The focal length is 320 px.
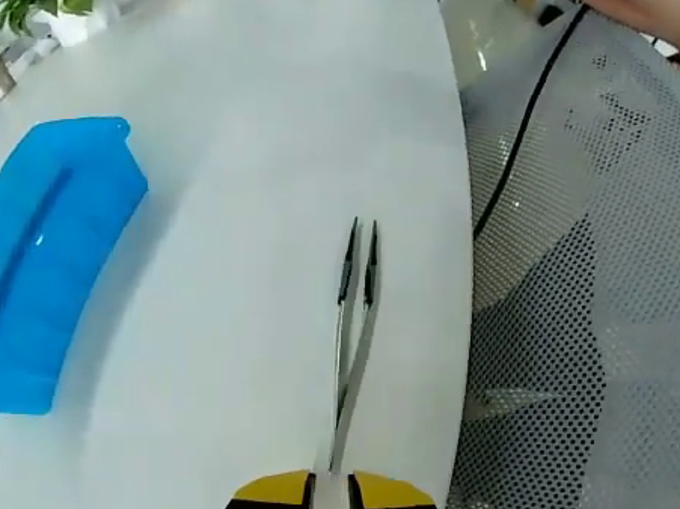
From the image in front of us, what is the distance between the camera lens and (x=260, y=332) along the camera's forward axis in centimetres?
14.2

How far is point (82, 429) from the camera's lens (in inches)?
4.21

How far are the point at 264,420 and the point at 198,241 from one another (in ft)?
0.326

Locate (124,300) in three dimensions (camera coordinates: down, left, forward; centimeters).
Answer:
(1.9, 11.6, 14.2)

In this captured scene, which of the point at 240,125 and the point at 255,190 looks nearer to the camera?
the point at 255,190

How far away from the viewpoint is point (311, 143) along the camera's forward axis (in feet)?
0.647

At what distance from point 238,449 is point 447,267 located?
0.140m

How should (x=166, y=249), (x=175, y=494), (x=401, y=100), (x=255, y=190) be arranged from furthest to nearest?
1. (x=401, y=100)
2. (x=255, y=190)
3. (x=166, y=249)
4. (x=175, y=494)

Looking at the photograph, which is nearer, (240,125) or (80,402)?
(80,402)

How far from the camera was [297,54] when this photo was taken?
0.832ft

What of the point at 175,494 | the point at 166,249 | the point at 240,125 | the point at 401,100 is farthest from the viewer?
the point at 401,100

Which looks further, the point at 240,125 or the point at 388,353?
the point at 240,125

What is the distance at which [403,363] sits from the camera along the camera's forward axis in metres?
0.141

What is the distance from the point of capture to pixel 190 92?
222mm

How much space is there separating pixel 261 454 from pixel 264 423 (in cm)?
1.4

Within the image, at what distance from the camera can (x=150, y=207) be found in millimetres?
169

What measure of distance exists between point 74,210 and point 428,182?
196 mm

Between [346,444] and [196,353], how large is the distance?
0.082 metres

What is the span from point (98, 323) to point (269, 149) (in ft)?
0.475

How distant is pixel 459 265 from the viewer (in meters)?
0.168

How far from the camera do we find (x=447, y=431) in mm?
128

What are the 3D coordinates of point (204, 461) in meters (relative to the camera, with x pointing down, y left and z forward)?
(0.091, 0.063, 0.111)

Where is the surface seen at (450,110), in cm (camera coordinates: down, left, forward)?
(-12.2, -8.8, 23.1)
